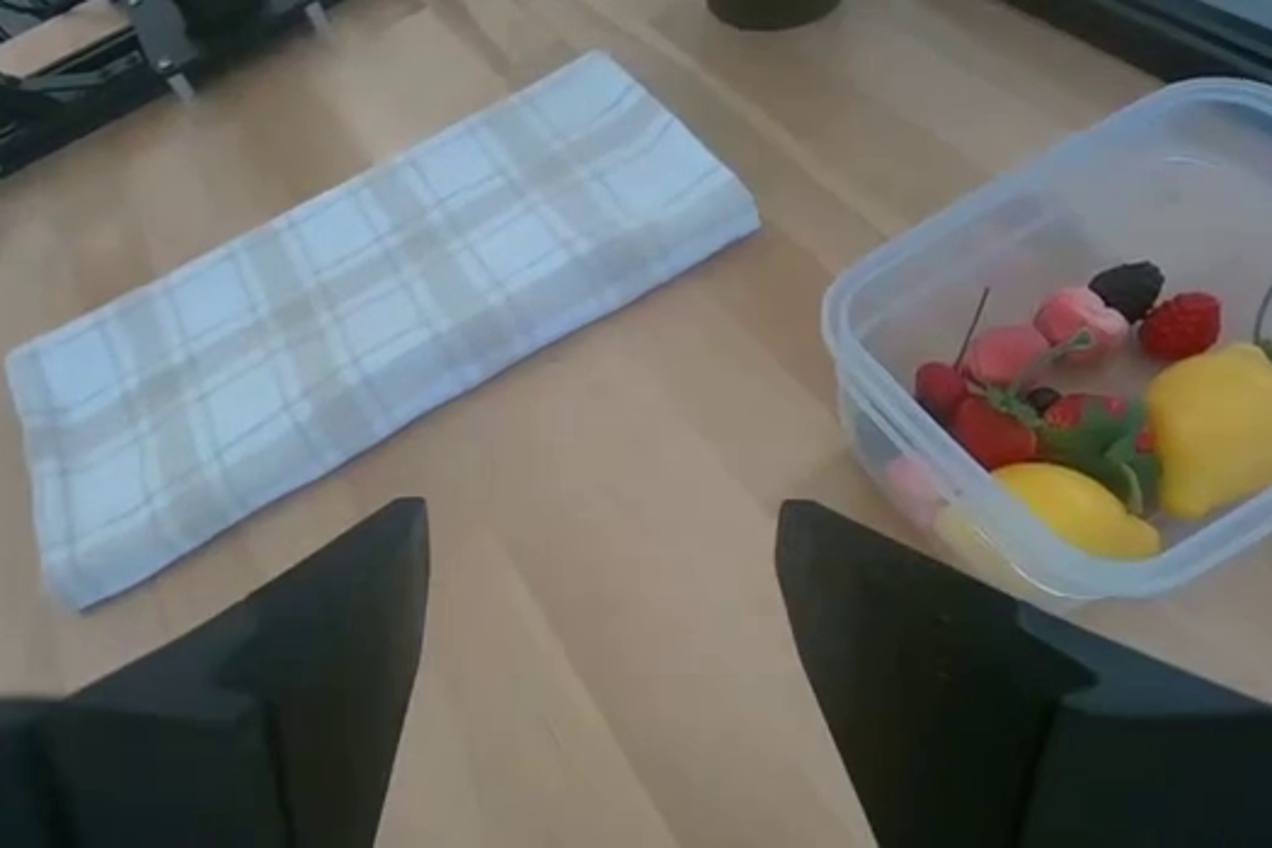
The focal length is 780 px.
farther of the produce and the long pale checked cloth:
long pale checked cloth
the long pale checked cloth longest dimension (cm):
35.7
